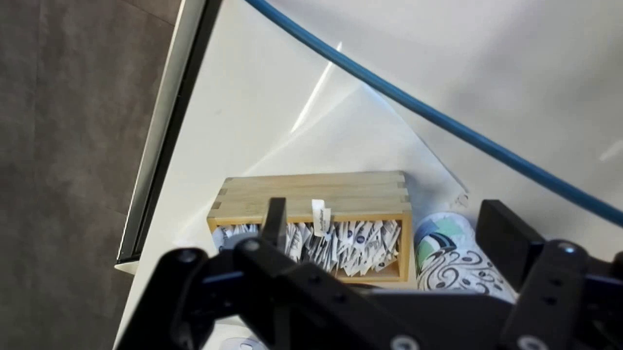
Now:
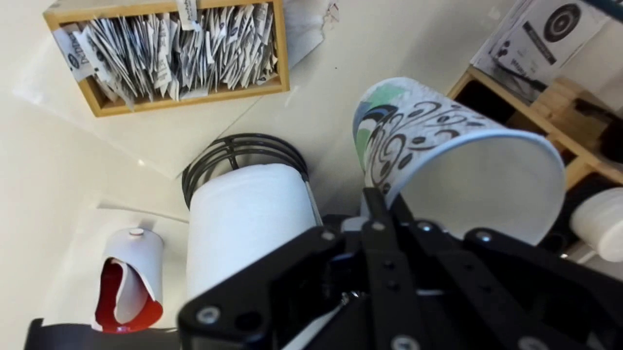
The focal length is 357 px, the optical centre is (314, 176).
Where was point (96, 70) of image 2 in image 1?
hidden
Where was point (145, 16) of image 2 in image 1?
[285, 224]
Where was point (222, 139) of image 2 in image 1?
hidden
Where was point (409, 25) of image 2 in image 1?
[549, 213]
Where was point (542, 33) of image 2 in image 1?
out of view
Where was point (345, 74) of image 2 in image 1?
hidden
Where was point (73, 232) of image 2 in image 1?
hidden
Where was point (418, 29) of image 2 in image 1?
[561, 218]
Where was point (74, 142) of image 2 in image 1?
hidden
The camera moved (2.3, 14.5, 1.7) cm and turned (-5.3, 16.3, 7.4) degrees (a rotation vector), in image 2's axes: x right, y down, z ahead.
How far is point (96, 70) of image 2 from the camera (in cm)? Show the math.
Match in image 1: hidden, so can't triangulate
Depth ≈ 28.1 cm
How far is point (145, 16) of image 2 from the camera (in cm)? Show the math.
Match in image 1: (285, 224)
Lens distortion: small
With the camera's turn undone = (285, 224) rotated by (5.3, -16.3, -7.4) degrees = (183, 203)
Parallax in y = 203 - 16 = 187 px
Pixels from centre = 203 - 176 = 27 px
Depth = (focal length · move down - pixels from centre · move ahead) / parallax = (357 · 14.5 - 27 · 1.7) / 187 = (5176.5 - 45.9) / 187 = 5130.6 / 187 = 27.4 cm
